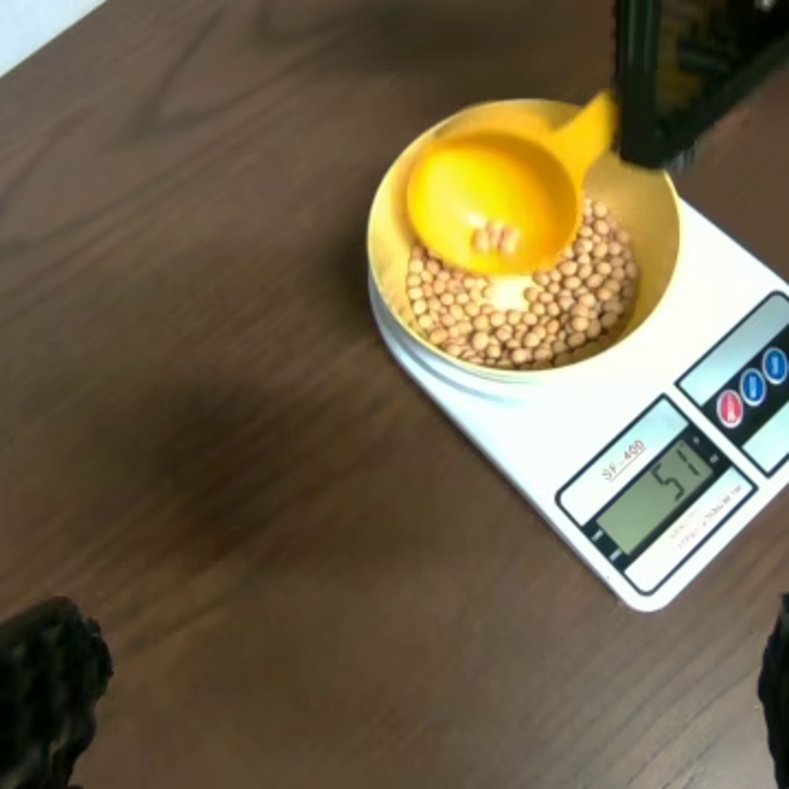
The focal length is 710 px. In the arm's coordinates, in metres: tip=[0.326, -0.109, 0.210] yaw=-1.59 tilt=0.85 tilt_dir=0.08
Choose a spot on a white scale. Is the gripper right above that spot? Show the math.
White scale: at (649, 452)
Where the gripper would land: (487, 672)
Gap right in the image ~ 0.070 m
Gap up in the image ~ 0.087 m
Image right, in the arm's axes = (cos(yaw), sin(yaw)) = (cos(-1.59), sin(-1.59)) = (-0.019, -1.000)
Image up, in the arm's axes = (-sin(yaw), cos(yaw)) = (1.000, -0.019)
Move = gap right * image right + gap up * image up = 0.070 * (-0.019, -1.000) + 0.087 * (1.000, -0.019) = (0.086, -0.072) m
New position = tip + move = (0.326, -0.109) + (0.086, -0.072) = (0.412, -0.181) m
Distance to move = sqrt(0.086**2 + (-0.072)**2) = 0.112 m
Lined up (within 0.02 m)? 0.112 >= 0.02, so no
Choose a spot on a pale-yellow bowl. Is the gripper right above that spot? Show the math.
Pale-yellow bowl: at (636, 189)
Where the gripper would land: (487, 672)
Gap right in the image ~ 0.066 m
Gap up in the image ~ 0.188 m
Image right, in the arm's axes = (cos(yaw), sin(yaw)) = (cos(-1.59), sin(-1.59)) = (-0.019, -1.000)
Image up, in the arm's axes = (-sin(yaw), cos(yaw)) = (1.000, -0.019)
Move = gap right * image right + gap up * image up = 0.066 * (-0.019, -1.000) + 0.188 * (1.000, -0.019) = (0.187, -0.070) m
New position = tip + move = (0.326, -0.109) + (0.187, -0.070) = (0.513, -0.179) m
Distance to move = sqrt(0.187**2 + (-0.070)**2) = 0.200 m
Lined up (within 0.02 m)? 0.200 >= 0.02, so no
